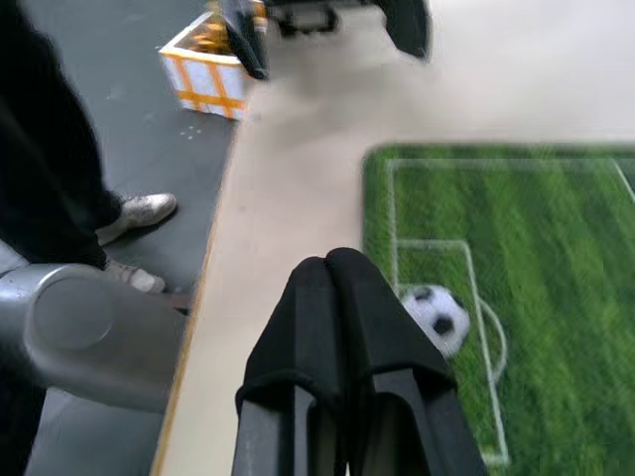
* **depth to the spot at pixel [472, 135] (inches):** 8.3
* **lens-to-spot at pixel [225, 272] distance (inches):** 6.5
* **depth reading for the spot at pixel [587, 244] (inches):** 6.5
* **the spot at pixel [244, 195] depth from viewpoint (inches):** 7.4
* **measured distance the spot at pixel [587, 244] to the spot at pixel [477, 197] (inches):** 1.9
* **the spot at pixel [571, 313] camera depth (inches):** 5.9
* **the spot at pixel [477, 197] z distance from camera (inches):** 7.2
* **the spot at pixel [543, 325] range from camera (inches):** 5.8
